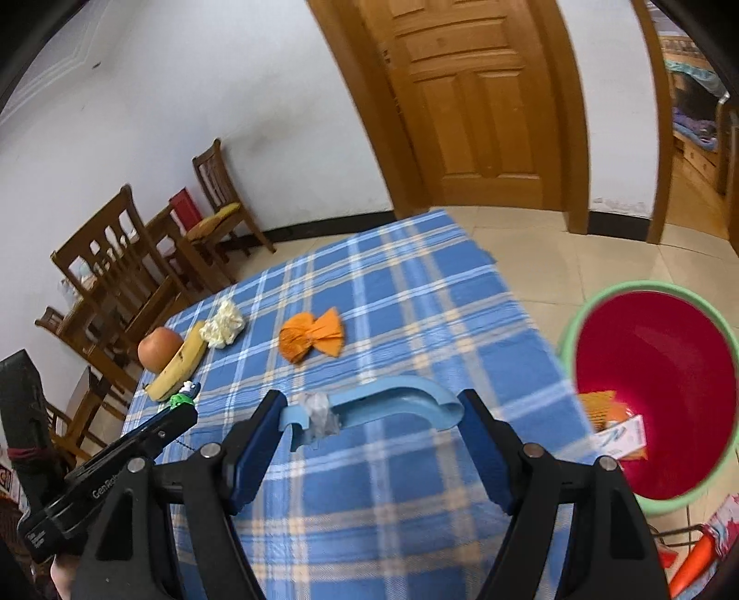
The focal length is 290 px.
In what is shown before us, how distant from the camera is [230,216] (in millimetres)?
1540

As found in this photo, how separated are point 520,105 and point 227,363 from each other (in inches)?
56.70

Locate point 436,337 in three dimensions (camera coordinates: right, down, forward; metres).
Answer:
(0.056, 0.014, 0.237)

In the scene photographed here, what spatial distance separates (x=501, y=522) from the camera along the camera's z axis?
0.402ft

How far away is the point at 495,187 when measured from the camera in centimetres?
125.7

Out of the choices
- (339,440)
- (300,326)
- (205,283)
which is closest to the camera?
(339,440)

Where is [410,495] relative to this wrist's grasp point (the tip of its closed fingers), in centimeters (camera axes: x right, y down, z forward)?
(2.5, 7.5, 2.6)

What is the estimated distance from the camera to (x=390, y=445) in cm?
18.5

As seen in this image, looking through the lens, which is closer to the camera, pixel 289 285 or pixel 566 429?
pixel 566 429

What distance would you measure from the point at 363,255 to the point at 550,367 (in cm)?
26.6

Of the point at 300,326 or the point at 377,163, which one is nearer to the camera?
the point at 300,326

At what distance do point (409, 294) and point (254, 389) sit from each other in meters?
0.187

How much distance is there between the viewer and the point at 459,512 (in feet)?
0.449

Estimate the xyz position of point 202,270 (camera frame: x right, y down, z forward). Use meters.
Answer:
(-0.863, -0.261, 1.262)

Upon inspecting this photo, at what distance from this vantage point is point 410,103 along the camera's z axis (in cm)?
110.6

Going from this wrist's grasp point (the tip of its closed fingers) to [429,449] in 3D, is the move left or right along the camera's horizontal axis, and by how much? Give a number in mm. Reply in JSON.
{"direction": "right", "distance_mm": 39}

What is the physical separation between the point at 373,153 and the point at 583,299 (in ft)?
3.592

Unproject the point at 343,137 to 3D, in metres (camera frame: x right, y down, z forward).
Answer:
(-0.130, -0.894, 1.168)

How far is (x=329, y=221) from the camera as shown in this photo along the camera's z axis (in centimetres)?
164.5

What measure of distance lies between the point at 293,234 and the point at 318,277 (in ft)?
5.373

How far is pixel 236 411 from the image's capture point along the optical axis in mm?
253

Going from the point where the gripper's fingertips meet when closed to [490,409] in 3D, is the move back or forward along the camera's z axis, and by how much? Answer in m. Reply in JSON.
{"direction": "forward", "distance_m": 0.048}

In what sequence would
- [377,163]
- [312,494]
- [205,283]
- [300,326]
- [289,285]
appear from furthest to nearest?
1. [205,283]
2. [377,163]
3. [289,285]
4. [300,326]
5. [312,494]

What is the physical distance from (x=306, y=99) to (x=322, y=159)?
0.351 meters

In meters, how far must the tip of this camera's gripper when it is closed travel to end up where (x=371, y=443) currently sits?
0.080

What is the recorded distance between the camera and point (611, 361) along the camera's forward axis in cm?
27.2
